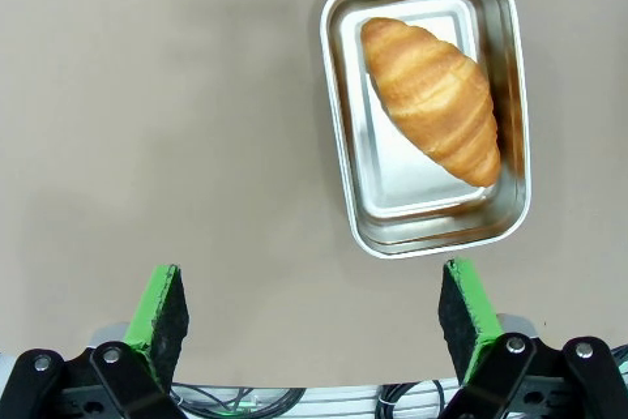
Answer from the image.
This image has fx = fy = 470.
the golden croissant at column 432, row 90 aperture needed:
2.6 in
